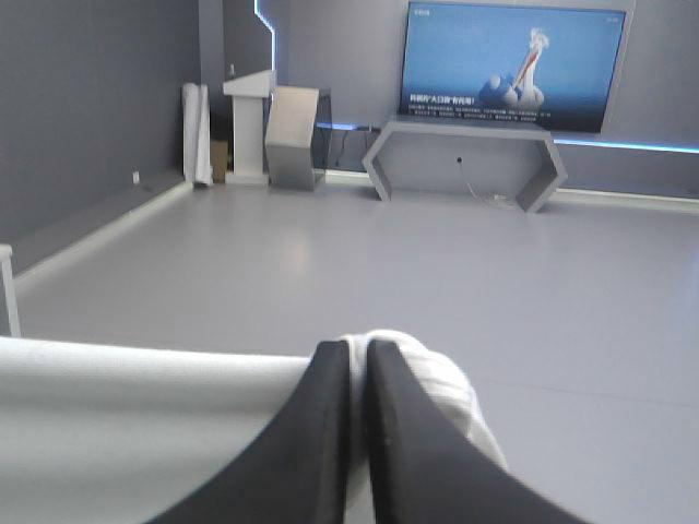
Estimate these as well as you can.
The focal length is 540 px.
Question: Work out how far pixel (270, 467) is from the camera's viewpoint. A rough figure will do.
Answer: 7 cm

Question: What's the distance from my viewpoint to pixel (292, 497)? A rough figure will do.
Answer: 6 cm

Question: What is the distance between pixel (270, 467) and pixel (292, 497), measured point to point? A rough figure will do.
Answer: 1 cm

